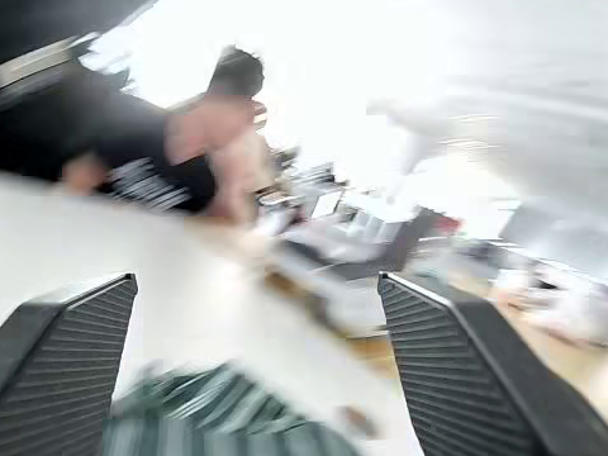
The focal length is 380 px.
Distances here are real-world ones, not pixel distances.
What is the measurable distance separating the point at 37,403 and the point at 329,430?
343 mm

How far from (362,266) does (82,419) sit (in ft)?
2.000

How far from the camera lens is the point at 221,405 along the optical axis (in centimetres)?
32.2

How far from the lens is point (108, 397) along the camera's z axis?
0.080 m

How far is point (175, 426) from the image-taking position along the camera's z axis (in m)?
0.280

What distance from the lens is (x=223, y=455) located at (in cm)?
27.4

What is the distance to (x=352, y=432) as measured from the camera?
36.3 cm

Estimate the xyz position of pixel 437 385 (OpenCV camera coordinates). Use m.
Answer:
(0.025, 0.030, 0.073)

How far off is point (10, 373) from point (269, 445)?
0.971 feet

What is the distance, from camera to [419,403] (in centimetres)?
8.0

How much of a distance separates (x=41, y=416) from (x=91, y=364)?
0.053 feet

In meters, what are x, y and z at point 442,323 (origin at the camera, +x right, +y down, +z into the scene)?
(0.025, 0.018, 0.072)

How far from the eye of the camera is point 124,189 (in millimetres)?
895

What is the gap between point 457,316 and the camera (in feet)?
0.226

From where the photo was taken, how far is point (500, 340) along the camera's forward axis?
6.5 cm

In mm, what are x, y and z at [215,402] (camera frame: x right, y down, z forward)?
(-78, 155, 325)
